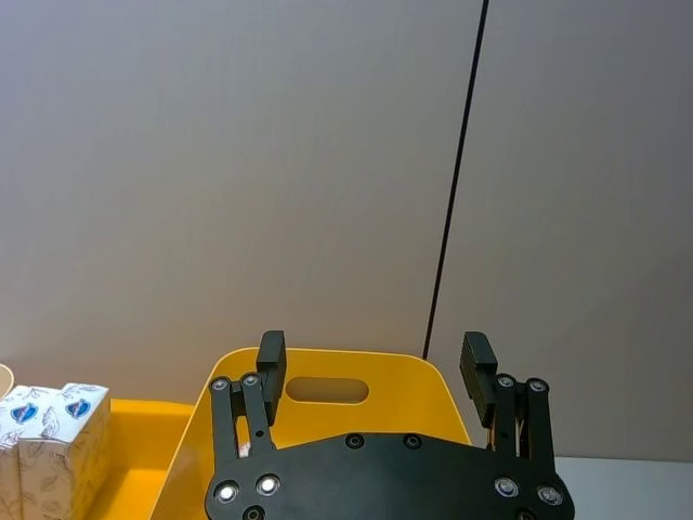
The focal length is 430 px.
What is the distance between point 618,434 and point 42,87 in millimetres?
627

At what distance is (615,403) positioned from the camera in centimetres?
43.9

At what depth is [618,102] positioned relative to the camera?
322mm

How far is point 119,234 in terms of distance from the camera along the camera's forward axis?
1.176 ft

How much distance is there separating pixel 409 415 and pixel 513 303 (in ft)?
0.48

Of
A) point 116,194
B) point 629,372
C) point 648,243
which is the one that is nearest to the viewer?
point 116,194

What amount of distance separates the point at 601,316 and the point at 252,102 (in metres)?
0.36

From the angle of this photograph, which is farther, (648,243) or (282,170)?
(648,243)

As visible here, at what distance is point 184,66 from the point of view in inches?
12.18

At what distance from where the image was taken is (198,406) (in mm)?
323

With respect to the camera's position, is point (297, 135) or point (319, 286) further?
point (319, 286)

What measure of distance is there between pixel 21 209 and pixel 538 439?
0.41 m

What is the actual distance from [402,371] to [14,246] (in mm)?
361

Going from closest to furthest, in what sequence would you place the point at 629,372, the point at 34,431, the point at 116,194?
the point at 34,431 < the point at 116,194 < the point at 629,372

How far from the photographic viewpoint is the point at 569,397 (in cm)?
43.4

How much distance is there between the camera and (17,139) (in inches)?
12.88

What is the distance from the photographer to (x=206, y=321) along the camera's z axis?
392 mm

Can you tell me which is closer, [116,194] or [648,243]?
[116,194]

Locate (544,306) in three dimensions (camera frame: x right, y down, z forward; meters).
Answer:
(0.181, 0.042, 0.391)

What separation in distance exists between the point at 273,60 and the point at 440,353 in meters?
0.29

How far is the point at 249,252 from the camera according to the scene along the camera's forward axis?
1.204 feet

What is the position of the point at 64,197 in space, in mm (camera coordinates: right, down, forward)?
(-233, -51, 345)

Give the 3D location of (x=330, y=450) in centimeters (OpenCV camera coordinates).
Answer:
(-0.5, 5.3, 11.8)
